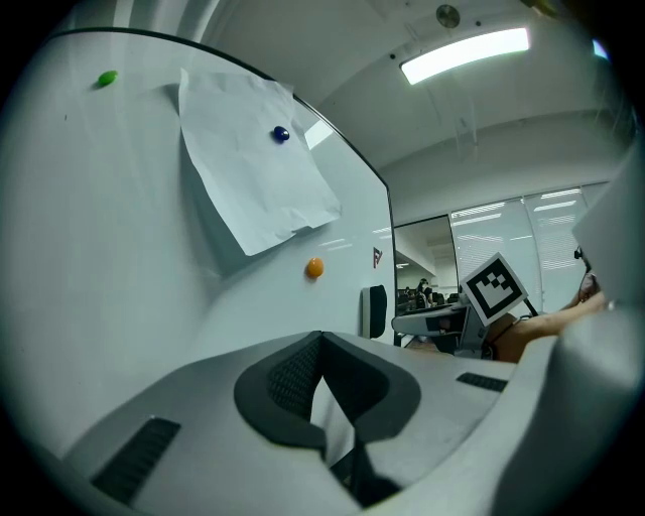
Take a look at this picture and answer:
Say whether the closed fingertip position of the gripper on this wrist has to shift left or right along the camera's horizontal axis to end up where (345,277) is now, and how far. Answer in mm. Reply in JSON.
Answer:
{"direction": "right", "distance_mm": 35}

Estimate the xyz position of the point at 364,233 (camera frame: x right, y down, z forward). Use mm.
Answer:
(102, -61, 365)

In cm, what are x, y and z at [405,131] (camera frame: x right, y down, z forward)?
(123.4, -189.8, 172.1)

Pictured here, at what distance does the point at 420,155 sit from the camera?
6.788 ft

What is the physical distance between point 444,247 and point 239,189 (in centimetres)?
280.5

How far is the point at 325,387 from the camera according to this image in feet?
0.70

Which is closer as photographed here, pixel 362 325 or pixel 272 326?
pixel 272 326

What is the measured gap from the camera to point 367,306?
0.31 metres

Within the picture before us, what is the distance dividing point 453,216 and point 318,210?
8.243ft

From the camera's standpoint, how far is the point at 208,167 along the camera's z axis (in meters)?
0.13

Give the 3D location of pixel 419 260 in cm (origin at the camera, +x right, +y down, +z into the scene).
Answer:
(179.1, 4.5, 254.8)

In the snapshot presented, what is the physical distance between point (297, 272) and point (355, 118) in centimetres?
248.4

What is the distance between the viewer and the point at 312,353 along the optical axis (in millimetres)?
89

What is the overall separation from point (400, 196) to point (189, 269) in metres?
2.94

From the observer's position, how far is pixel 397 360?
6.4cm

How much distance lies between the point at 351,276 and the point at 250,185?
0.24m

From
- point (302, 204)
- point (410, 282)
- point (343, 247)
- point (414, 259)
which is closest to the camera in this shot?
point (302, 204)

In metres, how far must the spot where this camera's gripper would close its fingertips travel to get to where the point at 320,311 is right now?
0.13

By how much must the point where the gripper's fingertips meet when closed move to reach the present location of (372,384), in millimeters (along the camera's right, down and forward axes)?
(16, 9, -50)

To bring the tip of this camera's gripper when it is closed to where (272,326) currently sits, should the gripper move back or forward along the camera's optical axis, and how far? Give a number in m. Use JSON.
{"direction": "forward", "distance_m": 0.065}

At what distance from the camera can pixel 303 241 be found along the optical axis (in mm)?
227

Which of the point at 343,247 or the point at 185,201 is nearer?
the point at 185,201

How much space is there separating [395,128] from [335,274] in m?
2.63

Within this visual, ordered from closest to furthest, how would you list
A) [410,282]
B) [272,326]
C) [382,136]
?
1. [272,326]
2. [382,136]
3. [410,282]

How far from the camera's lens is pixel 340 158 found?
0.33 metres

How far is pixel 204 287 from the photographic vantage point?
12.8 cm

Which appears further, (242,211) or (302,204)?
(302,204)
